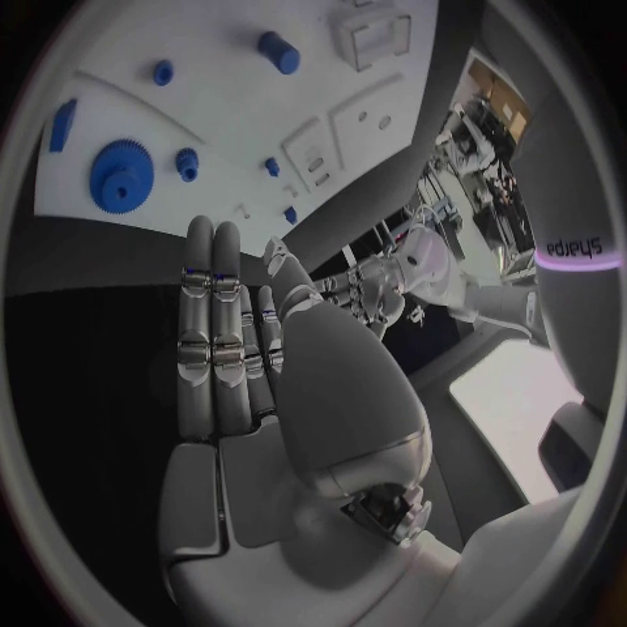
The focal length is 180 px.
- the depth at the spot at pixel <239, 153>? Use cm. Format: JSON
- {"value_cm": 14.9}
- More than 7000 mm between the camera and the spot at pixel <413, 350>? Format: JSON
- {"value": false}
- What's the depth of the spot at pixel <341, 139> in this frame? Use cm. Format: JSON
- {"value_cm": 19.0}
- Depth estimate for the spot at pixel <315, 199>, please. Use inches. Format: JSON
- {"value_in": 11.9}
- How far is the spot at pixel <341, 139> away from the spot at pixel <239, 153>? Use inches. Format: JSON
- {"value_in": 5.3}
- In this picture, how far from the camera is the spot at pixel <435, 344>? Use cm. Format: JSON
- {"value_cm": 246.9}
